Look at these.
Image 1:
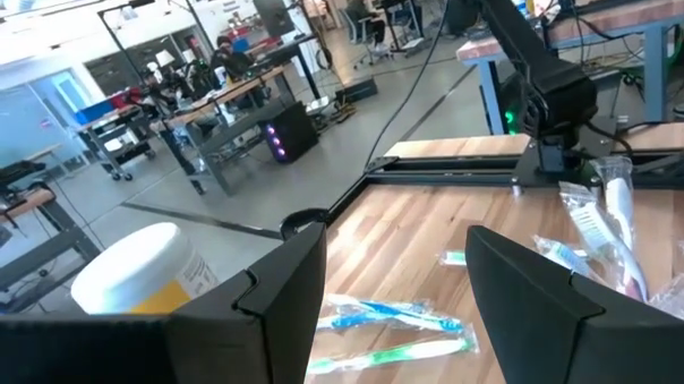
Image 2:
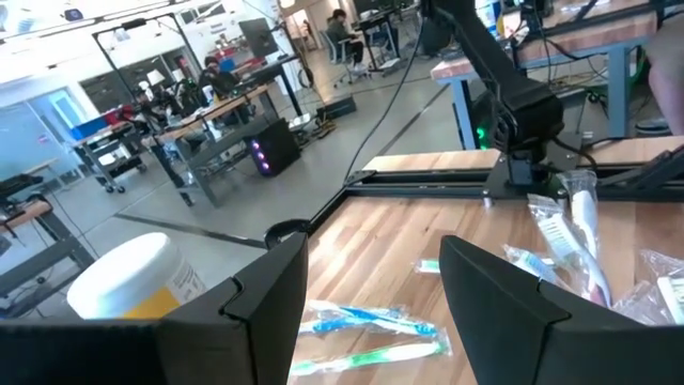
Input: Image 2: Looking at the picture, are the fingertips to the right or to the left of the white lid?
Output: right
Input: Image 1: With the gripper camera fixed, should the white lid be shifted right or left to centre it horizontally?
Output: right
